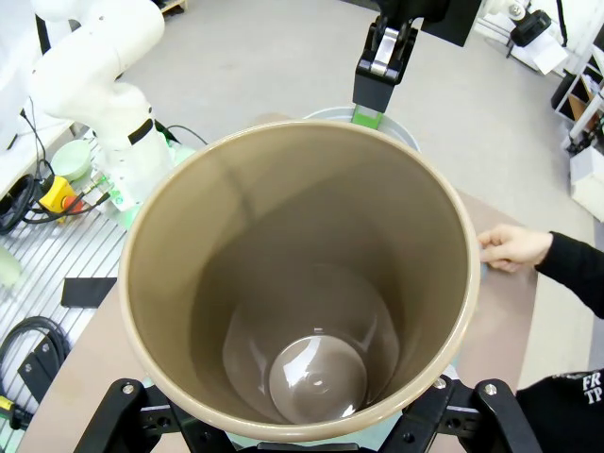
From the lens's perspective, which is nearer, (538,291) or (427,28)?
(427,28)

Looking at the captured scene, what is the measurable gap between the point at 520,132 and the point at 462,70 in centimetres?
72.7

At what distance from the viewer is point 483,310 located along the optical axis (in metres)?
0.460

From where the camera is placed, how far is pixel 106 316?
0.415 metres

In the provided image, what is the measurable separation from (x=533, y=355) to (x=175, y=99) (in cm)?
244.5

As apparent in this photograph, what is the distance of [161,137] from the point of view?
640mm

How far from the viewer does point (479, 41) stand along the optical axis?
2700mm

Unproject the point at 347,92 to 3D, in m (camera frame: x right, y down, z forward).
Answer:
(0.264, -0.911, 2.057)

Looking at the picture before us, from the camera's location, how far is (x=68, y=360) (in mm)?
376

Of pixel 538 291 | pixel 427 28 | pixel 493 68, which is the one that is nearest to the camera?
pixel 427 28

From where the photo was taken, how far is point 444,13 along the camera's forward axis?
0.183 m

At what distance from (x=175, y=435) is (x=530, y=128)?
271.1 cm

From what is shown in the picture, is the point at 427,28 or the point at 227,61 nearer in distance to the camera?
the point at 427,28

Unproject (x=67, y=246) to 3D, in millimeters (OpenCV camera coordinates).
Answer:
(-513, 27, 611)

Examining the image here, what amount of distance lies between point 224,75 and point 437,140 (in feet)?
4.692

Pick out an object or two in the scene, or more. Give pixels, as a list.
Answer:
- tan-brown cup (316,378)

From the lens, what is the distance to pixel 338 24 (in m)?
2.566

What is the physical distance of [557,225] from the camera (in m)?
1.647
